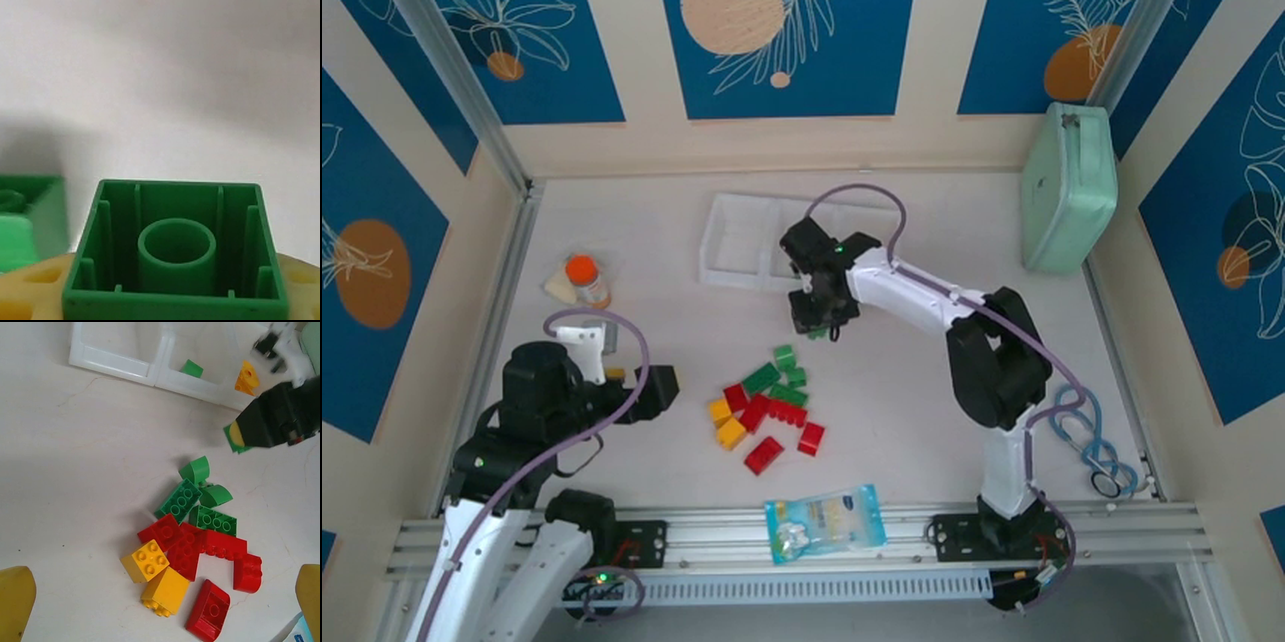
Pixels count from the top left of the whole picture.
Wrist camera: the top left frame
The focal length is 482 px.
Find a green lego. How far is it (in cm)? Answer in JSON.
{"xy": [176, 236], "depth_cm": 8.9}
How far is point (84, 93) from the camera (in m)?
0.154
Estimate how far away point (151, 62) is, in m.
0.150
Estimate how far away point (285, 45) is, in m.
0.144
